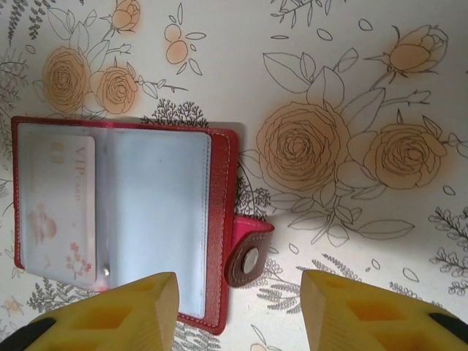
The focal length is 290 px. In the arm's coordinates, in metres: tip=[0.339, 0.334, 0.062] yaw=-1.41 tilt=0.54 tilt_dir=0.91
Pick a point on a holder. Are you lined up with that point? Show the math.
Holder: pixel (225, 183)
Going straight down, the gripper lands at: (273, 246)
Gap right in the image ≈ -0.022 m
Gap up in the image ≈ 0.030 m
Image right, in the arm's axes = (cos(yaw), sin(yaw)) = (cos(-1.41), sin(-1.41)) = (0.160, -0.987)
Image up, in the arm's axes = (-sin(yaw), cos(yaw)) = (0.987, 0.160)
Move = gap right · image right + gap up · image up = -0.022 · (0.160, -0.987) + 0.030 · (0.987, 0.160) = (0.026, 0.027) m
Target = tip + move = (0.339, 0.334) + (0.026, 0.027) = (0.365, 0.361) m
Length of the move = √(0.026² + 0.027²) = 0.037 m
Lined up (within 0.02 m)? 0.037 ≥ 0.02, so no
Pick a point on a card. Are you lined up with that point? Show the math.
Card: pixel (62, 212)
Going straight down, the gripper lands at: (273, 246)
Gap right in the image ≈ -0.140 m
Gap up in the image ≈ 0.009 m
Image right, in the arm's axes = (cos(yaw), sin(yaw)) = (cos(-1.41), sin(-1.41)) = (0.160, -0.987)
Image up, in the arm's axes = (-sin(yaw), cos(yaw)) = (0.987, 0.160)
Move = gap right · image right + gap up · image up = -0.140 · (0.160, -0.987) + 0.009 · (0.987, 0.160) = (-0.014, 0.140) m
Target = tip + move = (0.339, 0.334) + (-0.014, 0.140) = (0.325, 0.474) m
Length of the move = √((-0.014)² + 0.140²) = 0.141 m
Lined up (within 0.02 m)? 0.141 ≥ 0.02, so no
